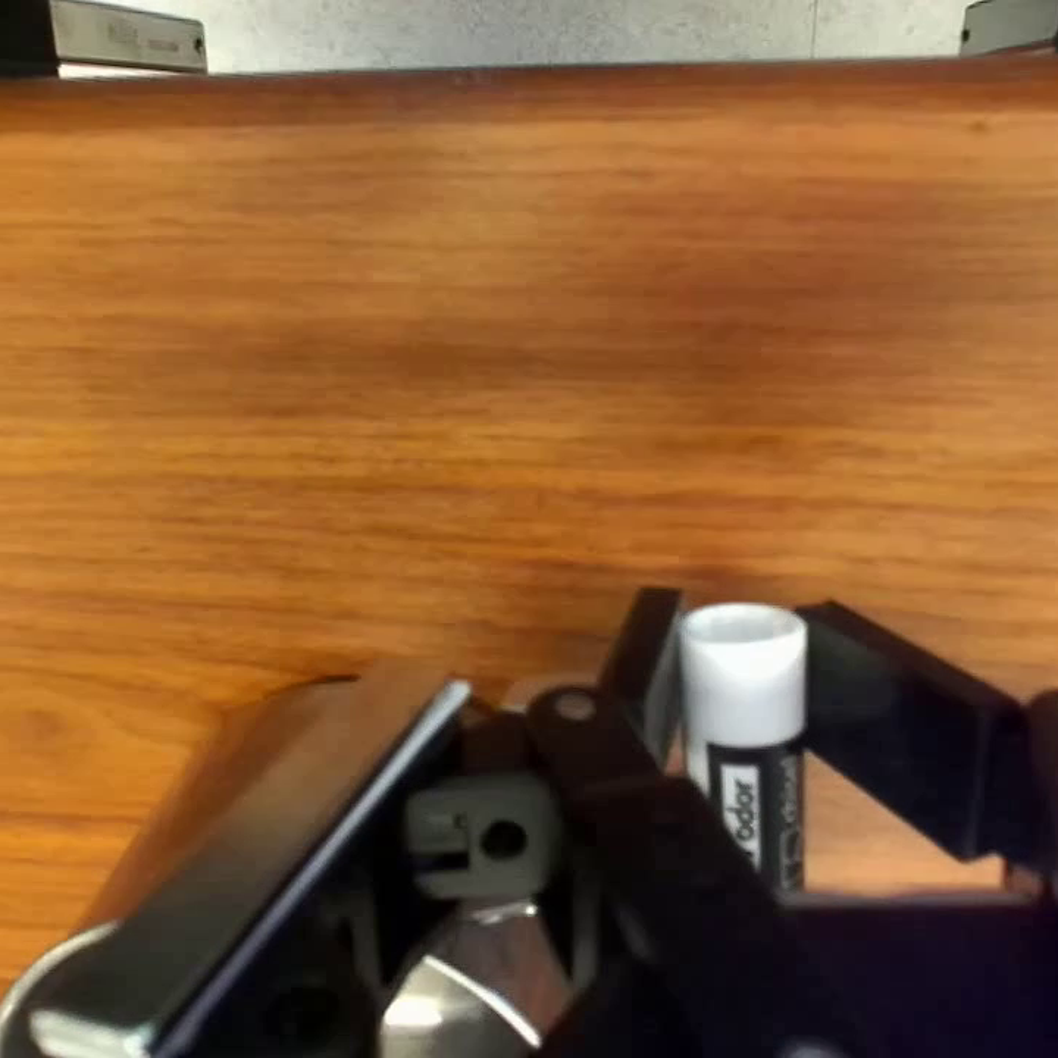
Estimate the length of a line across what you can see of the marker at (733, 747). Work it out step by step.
Actual size ≈ 1.6 cm
Endpoints: (686, 747), (800, 747)
Apparent size = 800 − 686 = 114 px
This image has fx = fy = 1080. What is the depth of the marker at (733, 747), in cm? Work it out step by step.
Depth = focal length × actual size / apparent size = 1080 × 1.6 / 114 = 15.2 cm
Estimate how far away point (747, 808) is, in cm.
15.4
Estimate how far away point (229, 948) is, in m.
0.085
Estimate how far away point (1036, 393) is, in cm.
17.7
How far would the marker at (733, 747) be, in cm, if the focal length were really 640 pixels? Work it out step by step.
Depth = focal length × actual size / apparent size = 640 × 1.6 / 114 = 9.0 cm
